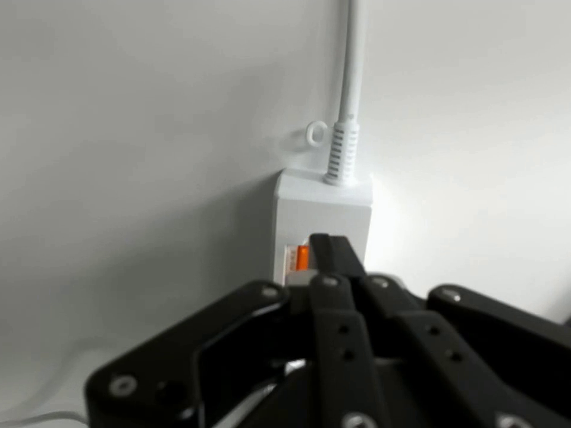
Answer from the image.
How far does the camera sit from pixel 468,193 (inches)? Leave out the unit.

9.1

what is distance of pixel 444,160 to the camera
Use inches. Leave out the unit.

8.8

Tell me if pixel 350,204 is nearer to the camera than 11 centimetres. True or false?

False

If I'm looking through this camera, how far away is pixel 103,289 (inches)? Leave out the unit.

11.2

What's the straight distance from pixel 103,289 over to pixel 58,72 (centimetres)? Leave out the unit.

14.1

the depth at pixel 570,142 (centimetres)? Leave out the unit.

21.5

